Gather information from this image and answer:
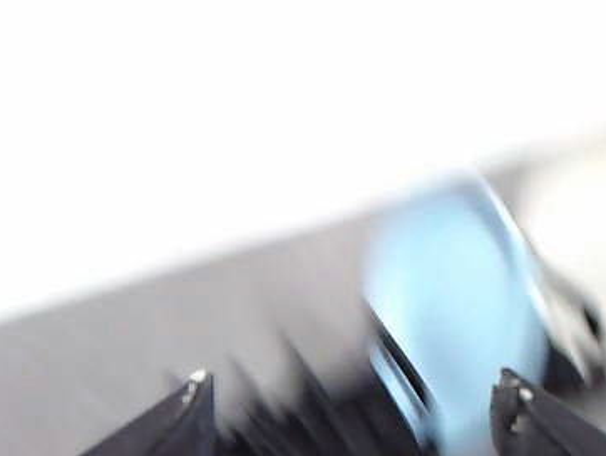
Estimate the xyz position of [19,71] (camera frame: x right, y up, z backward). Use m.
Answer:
(-0.275, 0.152, -0.767)

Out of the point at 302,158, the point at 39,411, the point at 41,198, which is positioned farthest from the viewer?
the point at 302,158

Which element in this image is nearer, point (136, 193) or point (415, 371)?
point (415, 371)

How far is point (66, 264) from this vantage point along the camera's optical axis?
87.1 cm

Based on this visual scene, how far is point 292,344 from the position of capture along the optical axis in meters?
0.745

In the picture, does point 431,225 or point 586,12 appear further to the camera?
point 586,12

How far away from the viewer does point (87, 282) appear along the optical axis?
0.890 meters

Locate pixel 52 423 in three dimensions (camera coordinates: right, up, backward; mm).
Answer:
(-227, -178, -709)

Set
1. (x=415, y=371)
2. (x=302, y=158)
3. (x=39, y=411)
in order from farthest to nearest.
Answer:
1. (x=302, y=158)
2. (x=39, y=411)
3. (x=415, y=371)

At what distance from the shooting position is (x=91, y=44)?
774 mm

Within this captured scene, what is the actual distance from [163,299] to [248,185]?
165mm

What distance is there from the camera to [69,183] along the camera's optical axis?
831 millimetres

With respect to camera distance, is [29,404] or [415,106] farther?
[415,106]

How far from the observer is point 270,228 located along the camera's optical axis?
3.027 feet

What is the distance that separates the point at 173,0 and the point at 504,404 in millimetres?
725

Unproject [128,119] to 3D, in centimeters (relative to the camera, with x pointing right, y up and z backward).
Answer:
(-18.3, 11.4, -82.0)

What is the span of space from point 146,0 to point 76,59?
9.1 cm

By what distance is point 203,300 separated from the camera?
0.825 metres

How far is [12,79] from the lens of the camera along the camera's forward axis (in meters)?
0.768

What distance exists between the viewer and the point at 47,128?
799 millimetres

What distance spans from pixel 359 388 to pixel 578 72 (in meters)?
0.548

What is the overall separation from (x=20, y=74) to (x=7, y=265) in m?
0.212

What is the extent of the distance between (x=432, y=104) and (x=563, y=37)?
0.185 m
